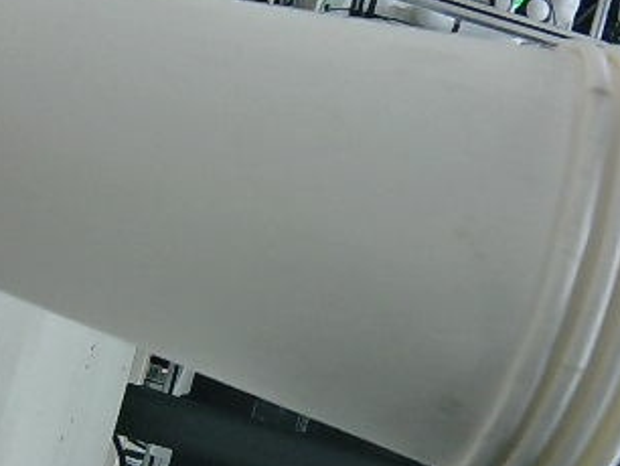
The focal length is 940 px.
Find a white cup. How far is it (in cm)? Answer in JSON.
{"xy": [454, 282], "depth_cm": 13.6}
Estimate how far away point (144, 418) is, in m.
0.56
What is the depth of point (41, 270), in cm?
15.3
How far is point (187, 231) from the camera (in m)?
0.14
